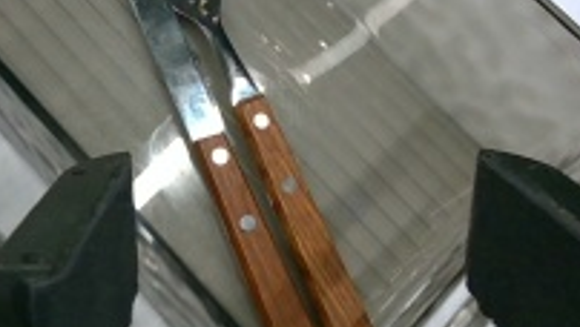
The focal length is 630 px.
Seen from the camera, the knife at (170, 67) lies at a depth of 24.8 centimetres.
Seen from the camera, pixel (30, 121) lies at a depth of 16.4 centimetres.
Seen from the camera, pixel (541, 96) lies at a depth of 23.9 centimetres.
